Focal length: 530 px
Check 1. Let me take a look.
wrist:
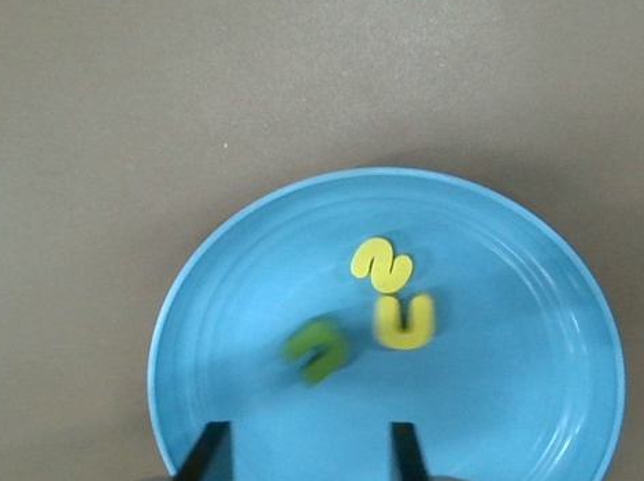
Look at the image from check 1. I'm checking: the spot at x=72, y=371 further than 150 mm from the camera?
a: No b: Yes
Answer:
b
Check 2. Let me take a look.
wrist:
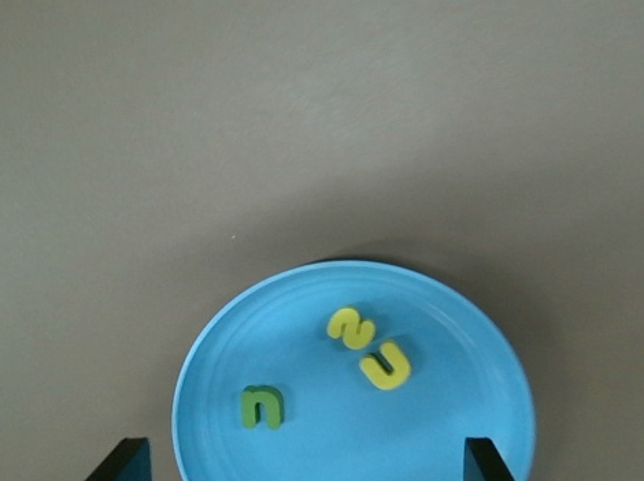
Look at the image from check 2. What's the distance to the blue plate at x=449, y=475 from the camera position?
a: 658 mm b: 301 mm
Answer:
b
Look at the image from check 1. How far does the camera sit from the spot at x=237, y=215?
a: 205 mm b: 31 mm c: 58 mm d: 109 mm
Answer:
a
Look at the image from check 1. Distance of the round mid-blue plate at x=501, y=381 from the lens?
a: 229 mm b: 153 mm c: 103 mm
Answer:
a
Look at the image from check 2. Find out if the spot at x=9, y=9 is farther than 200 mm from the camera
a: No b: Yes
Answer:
b
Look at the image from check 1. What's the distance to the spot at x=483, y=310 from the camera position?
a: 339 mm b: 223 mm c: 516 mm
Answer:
b
